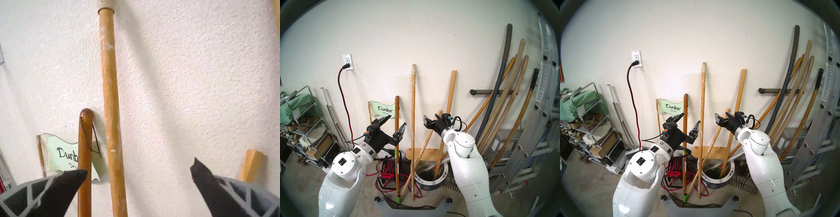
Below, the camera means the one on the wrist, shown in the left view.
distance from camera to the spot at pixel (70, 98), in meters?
0.441

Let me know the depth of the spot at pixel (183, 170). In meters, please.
0.362

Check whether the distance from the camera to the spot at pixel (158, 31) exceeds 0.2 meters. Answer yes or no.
yes

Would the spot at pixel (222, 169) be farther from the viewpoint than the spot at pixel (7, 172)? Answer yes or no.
no

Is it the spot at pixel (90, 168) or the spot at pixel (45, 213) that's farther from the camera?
spot at pixel (90, 168)

